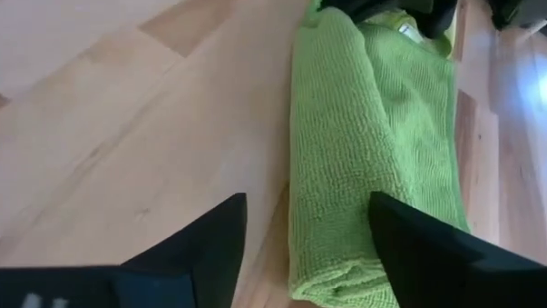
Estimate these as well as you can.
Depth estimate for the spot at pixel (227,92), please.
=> About 16.3 centimetres
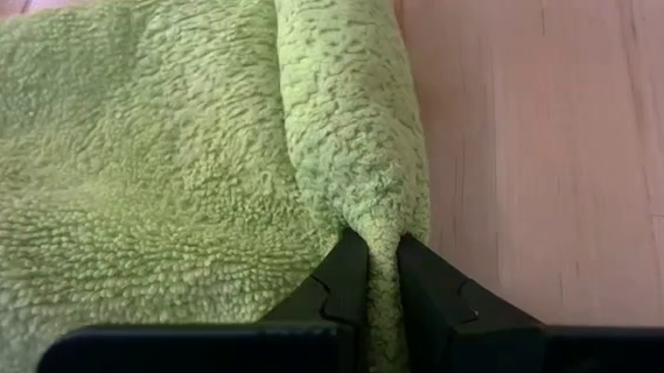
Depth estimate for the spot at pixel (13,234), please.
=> About 9.7 centimetres
